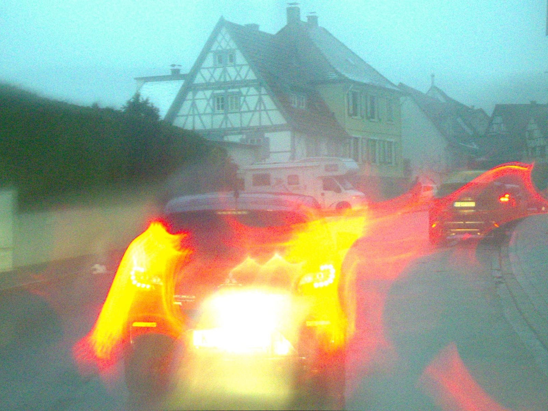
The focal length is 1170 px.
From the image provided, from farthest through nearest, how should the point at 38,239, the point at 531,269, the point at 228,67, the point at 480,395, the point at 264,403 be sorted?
the point at 228,67 → the point at 38,239 → the point at 531,269 → the point at 480,395 → the point at 264,403

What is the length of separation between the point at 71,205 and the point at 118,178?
2460 millimetres

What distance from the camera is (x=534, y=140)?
175 ft

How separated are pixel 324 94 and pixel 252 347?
63444 mm

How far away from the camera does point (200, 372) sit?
25.2 ft

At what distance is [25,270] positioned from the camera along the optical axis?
68.4ft

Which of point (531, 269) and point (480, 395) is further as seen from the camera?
point (531, 269)

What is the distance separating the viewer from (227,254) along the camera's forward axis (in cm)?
779

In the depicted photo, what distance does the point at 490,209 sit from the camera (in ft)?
95.5

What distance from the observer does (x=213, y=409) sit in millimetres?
7625

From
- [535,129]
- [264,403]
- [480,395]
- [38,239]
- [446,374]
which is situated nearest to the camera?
[264,403]

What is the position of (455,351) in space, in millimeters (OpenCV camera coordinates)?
(1695, 1362, 11030)

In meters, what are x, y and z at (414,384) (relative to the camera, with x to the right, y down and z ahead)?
(1.10, 1.39, 9.19)

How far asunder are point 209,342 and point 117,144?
18396 mm

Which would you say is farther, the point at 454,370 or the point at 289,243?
the point at 454,370

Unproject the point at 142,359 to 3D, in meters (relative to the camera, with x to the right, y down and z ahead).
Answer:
(-0.87, 1.01, 7.74)

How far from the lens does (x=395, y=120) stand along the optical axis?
7675cm

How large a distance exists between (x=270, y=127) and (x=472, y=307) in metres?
50.2

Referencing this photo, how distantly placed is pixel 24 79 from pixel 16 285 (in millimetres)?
4321

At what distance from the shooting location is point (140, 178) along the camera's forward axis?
2741 centimetres

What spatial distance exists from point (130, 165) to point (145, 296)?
19078mm

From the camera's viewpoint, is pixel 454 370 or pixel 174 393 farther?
pixel 454 370

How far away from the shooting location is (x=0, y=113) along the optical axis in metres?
19.7
